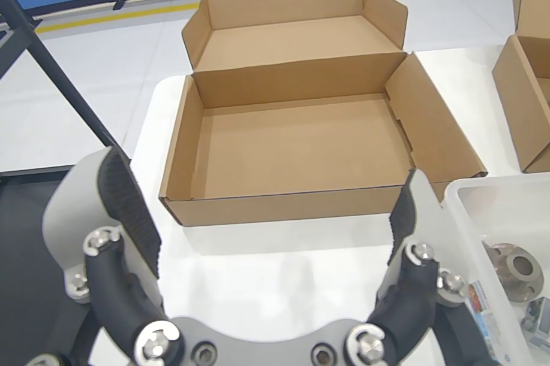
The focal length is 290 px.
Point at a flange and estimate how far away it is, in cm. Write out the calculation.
Pixel: (515, 269)
Opposite edges: (505, 242), (532, 299)
Size in the image = √((532 - 505)² + (299 - 242)²) = 63 px
Real size ≈ 5.6 cm
Distance = focal length · real size / size in the image = 290 · 5.6 / 63 = 25.8 cm
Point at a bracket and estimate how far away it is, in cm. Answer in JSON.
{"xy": [543, 318], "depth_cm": 23.1}
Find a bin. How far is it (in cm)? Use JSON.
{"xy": [470, 191], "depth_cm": 24.5}
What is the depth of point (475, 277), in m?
0.20
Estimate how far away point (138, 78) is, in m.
1.48
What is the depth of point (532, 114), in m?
0.33
